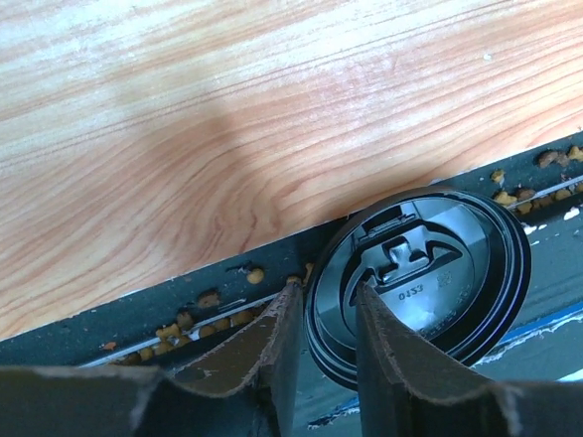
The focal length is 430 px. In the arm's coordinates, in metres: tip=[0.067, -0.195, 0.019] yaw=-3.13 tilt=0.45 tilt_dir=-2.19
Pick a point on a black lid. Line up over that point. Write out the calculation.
Black lid: pixel (434, 243)
Going straight down, the gripper lands at: (320, 276)
Error right in the image ≈ 0.045 m
Error up in the image ≈ 0.007 m
Image right, in the arm's axes = (cos(yaw), sin(yaw)) = (cos(-3.13), sin(-3.13)) = (-1.000, -0.012)
Image up, in the arm's axes = (-sin(yaw), cos(yaw)) = (0.012, -1.000)
Move = error right * image right + error up * image up = 0.045 * (-1.000, -0.012) + 0.007 * (0.012, -1.000) = (-0.045, -0.008) m
Goal = tip + move = (0.067, -0.195) + (-0.045, -0.008) = (0.022, -0.203) m
Distance to move = sqrt((-0.045)^2 + (-0.008)^2) = 0.046 m
Lined up before moving (within 0.02 m)? 0.046 >= 0.02, so no
